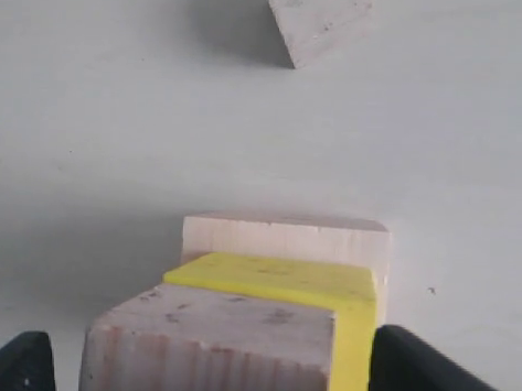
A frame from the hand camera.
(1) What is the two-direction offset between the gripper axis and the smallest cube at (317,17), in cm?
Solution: 4.9 cm to the right and 7.2 cm up.
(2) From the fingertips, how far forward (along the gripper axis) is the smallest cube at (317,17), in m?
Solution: 0.155 m.
